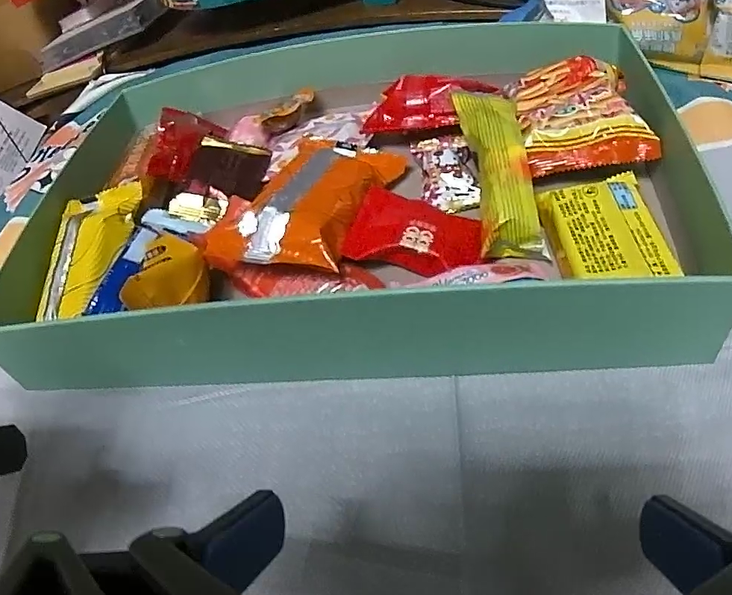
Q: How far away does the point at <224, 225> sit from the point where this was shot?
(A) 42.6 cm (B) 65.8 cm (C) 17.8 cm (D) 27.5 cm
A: D
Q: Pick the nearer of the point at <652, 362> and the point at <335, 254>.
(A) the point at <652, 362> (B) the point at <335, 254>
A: A
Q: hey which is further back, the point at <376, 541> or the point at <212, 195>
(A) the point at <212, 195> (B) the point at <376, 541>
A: A
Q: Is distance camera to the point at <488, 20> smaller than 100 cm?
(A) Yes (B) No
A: A
